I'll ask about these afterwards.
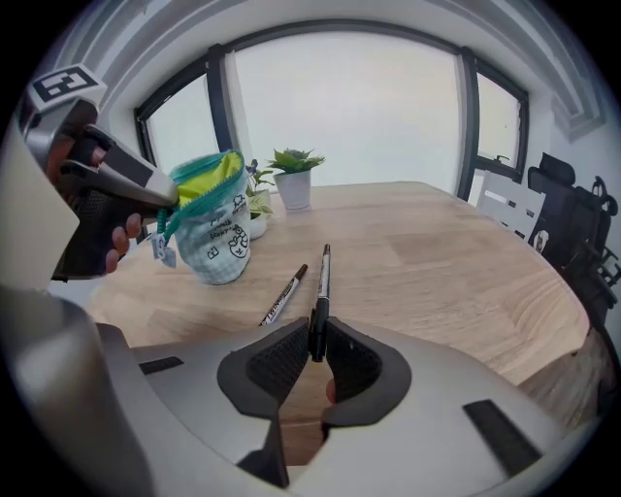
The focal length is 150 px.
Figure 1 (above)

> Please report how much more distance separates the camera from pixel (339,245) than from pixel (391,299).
9.3 cm
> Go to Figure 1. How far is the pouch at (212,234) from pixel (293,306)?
12.5 cm
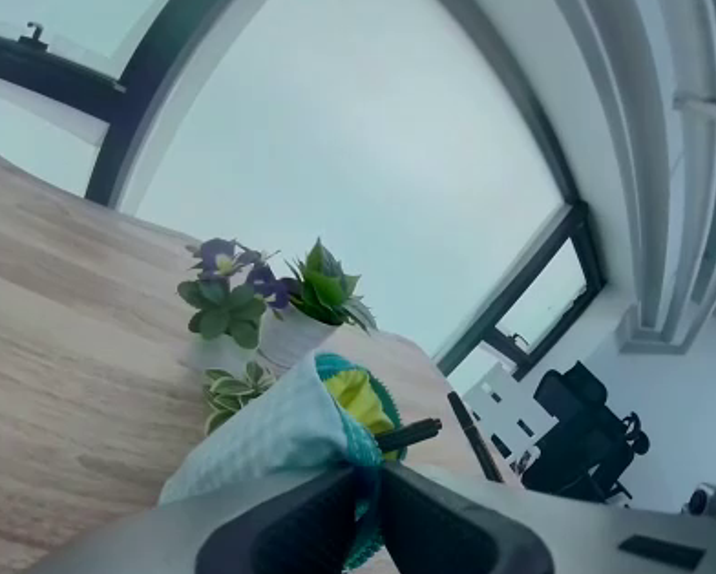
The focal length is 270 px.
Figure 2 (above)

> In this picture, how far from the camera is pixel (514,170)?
111.5 cm
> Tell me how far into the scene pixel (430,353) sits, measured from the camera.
151.1 cm
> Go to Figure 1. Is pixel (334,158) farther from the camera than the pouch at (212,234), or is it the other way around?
pixel (334,158)
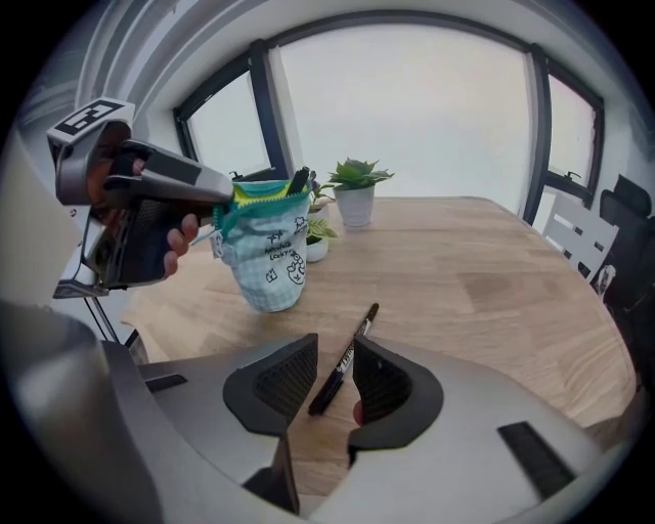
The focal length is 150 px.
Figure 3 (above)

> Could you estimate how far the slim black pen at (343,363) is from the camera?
13.5 cm
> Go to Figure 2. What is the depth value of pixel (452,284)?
130.7 cm
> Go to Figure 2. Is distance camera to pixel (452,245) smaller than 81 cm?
no
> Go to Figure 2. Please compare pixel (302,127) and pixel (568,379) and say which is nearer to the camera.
pixel (302,127)
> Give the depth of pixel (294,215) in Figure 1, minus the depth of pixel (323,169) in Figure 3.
-52.4 cm
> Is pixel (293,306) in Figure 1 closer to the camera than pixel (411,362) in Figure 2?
yes
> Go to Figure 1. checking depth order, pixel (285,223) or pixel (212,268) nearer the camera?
pixel (212,268)
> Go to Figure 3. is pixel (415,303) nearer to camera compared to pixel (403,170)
yes
